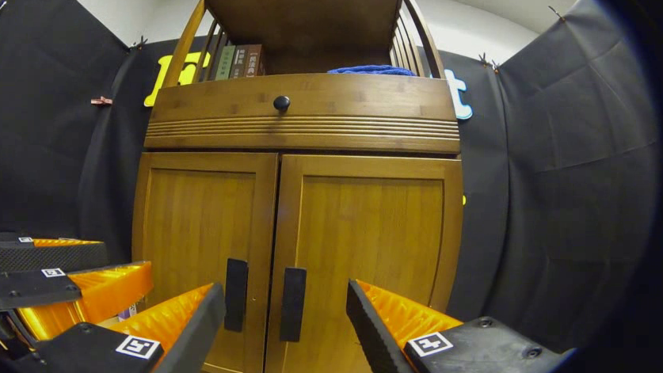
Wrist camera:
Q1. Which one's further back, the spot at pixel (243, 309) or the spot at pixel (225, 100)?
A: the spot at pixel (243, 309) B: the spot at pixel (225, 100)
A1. B: the spot at pixel (225, 100)

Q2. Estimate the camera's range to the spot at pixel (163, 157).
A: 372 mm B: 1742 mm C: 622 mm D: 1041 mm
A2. A: 372 mm

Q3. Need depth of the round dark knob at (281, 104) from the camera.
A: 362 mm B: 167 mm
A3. A: 362 mm

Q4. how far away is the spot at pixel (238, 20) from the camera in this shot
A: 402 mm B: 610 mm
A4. B: 610 mm

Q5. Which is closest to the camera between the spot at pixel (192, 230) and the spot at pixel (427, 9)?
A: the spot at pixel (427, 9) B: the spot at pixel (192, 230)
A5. B: the spot at pixel (192, 230)

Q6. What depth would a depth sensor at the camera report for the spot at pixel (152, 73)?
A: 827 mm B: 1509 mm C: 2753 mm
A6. A: 827 mm

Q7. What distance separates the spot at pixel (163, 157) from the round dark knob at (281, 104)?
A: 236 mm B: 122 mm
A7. A: 236 mm

